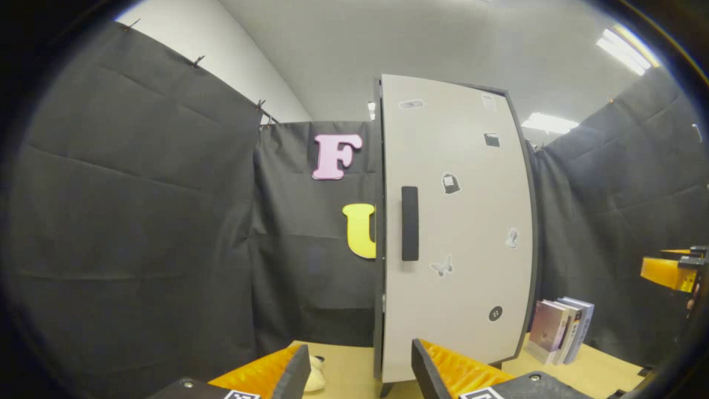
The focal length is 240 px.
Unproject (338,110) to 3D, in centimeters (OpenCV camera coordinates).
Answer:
(-27.5, -172.7, 378.1)

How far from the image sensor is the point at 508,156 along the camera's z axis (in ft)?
1.661

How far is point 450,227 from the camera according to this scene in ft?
1.491

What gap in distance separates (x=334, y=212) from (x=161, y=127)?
3.375 feet

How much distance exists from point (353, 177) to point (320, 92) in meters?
2.721

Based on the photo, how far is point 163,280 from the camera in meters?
0.641

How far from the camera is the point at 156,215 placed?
0.689 metres

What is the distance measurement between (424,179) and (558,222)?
3.885 ft

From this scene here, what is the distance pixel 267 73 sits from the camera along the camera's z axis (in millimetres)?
2615

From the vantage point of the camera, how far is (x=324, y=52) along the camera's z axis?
2580mm

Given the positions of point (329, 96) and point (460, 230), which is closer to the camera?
point (460, 230)

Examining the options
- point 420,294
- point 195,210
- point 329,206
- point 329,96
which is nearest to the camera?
point 420,294

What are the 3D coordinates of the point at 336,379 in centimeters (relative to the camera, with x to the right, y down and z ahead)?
(-5.9, 64.7, 55.5)

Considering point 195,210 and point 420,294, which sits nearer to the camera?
point 420,294

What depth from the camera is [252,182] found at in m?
1.330

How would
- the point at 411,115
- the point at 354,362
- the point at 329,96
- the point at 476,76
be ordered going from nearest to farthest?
the point at 411,115, the point at 354,362, the point at 476,76, the point at 329,96

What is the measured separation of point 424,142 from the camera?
19.90 inches

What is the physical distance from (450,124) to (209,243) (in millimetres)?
1072

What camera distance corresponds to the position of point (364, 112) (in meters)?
3.727

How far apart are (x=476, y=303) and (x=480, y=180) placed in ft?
1.018

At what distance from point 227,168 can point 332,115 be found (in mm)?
3188

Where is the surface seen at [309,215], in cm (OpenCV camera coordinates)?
(-24.9, 9.5, 128.4)

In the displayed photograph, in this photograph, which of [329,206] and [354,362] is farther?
[329,206]
